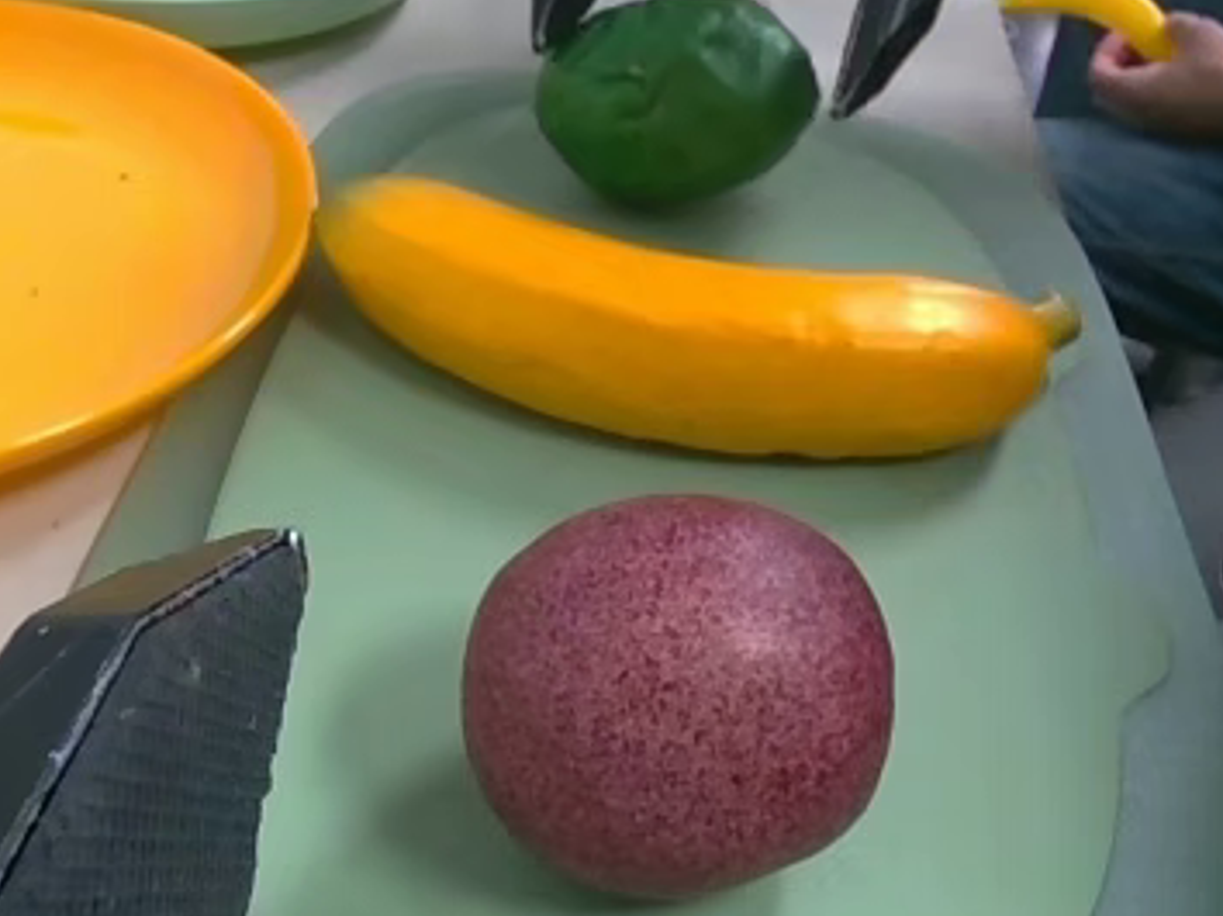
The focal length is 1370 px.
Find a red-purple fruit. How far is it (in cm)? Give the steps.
Location: (682, 696)
Endpoints: (464, 698), (893, 698)
Size in the image = 893 - 464 = 429 px
Real size ≈ 5.9 cm
Depth = focal length · real size / size in the image = 1370 · 5.9 / 429 = 18.8 cm
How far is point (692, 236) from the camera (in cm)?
34.6
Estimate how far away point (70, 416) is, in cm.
24.8
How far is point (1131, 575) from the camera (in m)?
0.28
